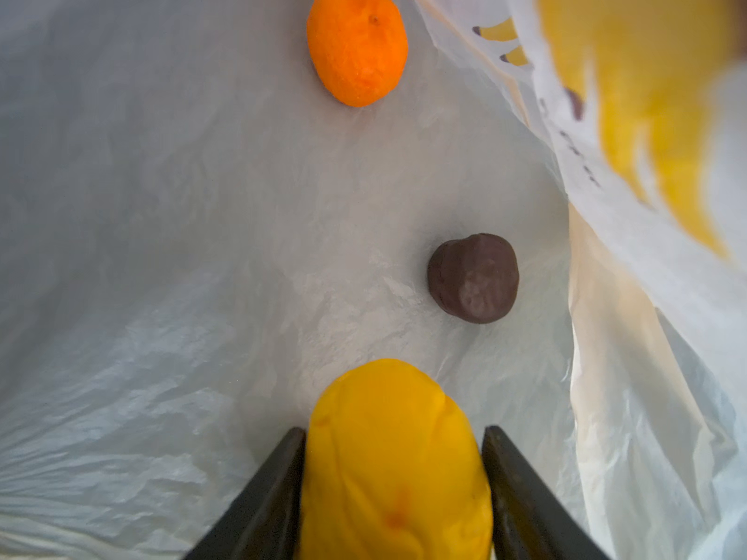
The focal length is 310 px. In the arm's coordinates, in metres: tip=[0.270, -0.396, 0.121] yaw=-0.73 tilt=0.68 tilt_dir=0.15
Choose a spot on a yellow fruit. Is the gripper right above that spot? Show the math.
Yellow fruit: pixel (393, 484)
Spot straight below the gripper: (391, 455)
Offset right in the image: about -0.010 m
Offset up in the image: about 0.006 m, ignoring height (the point only appears below the landing spot because of the viewpoint)
Image right, in the arm's axes = (cos(yaw), sin(yaw)) = (cos(-0.73), sin(-0.73)) = (0.745, -0.667)
Image up, in the arm's axes = (-sin(yaw), cos(yaw)) = (0.667, 0.745)
Move = offset right * image right + offset up * image up = -0.010 * (0.745, -0.667) + 0.006 * (0.667, 0.745) = (-0.003, 0.011) m
Goal = tip + move = (0.270, -0.396) + (-0.003, 0.011) = (0.267, -0.385) m
Length of the move = sqrt((-0.003)^2 + 0.011^2) = 0.011 m
Lined up (within 0.02 m)? 0.011 < 0.02, so yes
